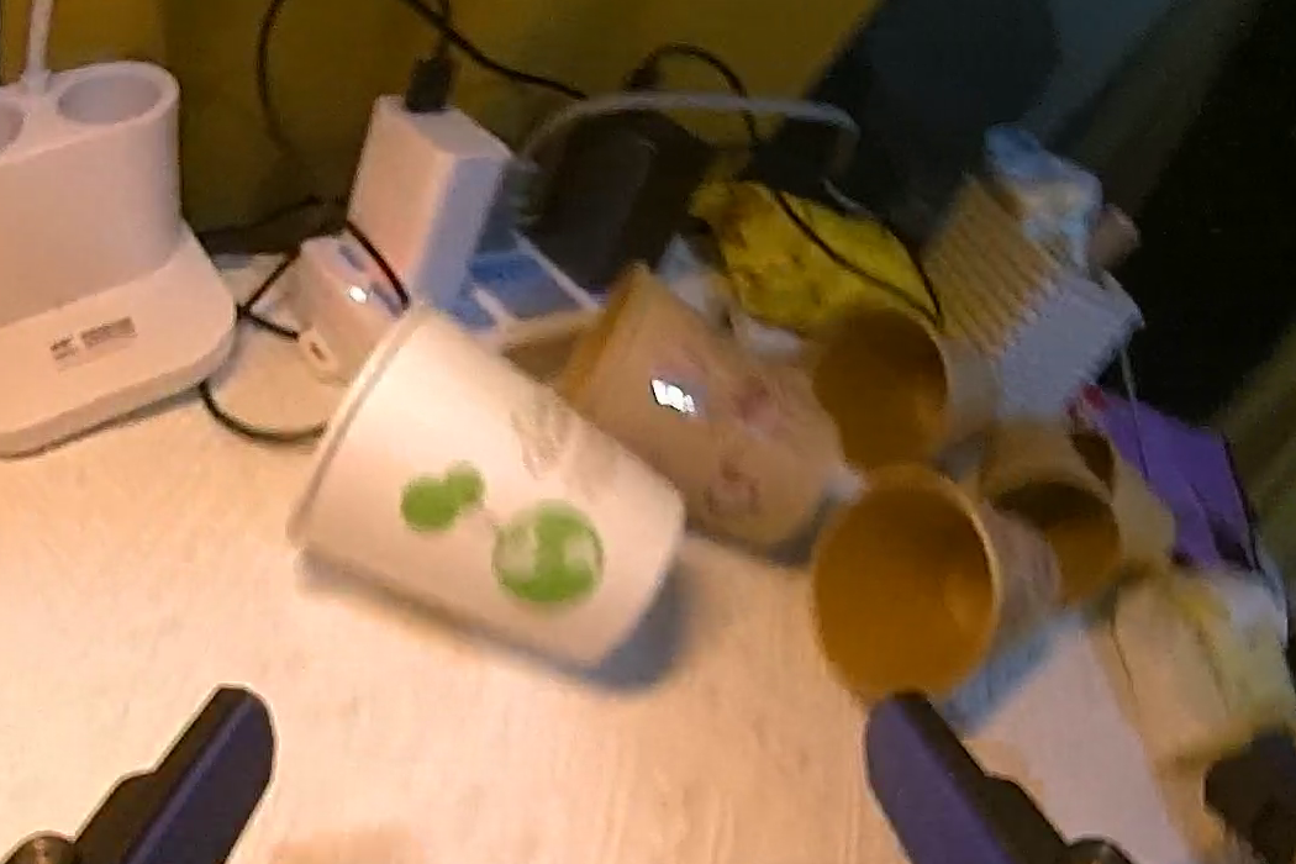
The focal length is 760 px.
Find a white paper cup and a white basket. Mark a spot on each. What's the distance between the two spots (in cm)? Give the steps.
White paper cup: pixel (462, 488), depth ~ 16.3 cm
White basket: pixel (1052, 326), depth ~ 33.0 cm
Difference in the image plane ~ 29.1 cm
Depth difference = 33.0 - 16.3 = 16.7 cm
Distance = sqrt(difference in the image plane**2 + depth difference**2) = sqrt(29.1**2 + 16.7**2) = 33.6 cm
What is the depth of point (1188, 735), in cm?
25.1
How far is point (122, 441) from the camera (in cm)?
19.7
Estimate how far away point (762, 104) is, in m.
0.244
